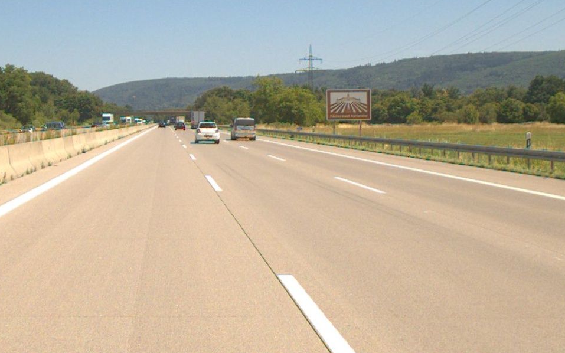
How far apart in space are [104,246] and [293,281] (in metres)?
3.26

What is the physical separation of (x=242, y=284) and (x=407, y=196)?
472 inches

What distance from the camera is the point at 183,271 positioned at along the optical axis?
10.0m

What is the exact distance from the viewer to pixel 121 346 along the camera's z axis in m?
6.55

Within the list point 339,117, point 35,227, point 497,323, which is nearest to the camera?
point 497,323

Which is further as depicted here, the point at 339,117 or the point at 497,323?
the point at 339,117

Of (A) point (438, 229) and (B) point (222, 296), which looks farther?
(A) point (438, 229)

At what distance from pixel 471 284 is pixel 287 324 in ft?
8.65

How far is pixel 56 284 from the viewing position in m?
8.98

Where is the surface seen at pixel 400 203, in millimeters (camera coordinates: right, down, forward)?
(2300, 506, 18949)

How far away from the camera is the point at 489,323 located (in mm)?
7746

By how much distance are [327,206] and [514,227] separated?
4.09 meters

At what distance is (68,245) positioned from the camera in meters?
11.7

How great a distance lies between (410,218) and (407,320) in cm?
844

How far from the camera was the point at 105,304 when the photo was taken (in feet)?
26.4

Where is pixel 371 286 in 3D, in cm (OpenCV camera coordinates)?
(85, 100, 928)

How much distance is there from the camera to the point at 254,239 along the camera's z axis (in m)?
12.7

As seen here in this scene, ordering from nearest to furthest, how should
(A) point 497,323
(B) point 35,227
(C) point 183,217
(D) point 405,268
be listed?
(A) point 497,323, (D) point 405,268, (B) point 35,227, (C) point 183,217

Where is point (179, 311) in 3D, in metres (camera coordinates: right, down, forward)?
(-0.84, 1.05, 7.81)

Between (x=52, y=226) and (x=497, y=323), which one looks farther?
(x=52, y=226)

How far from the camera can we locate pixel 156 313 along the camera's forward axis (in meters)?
7.75

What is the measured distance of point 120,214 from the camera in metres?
15.9

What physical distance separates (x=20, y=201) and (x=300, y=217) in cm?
569
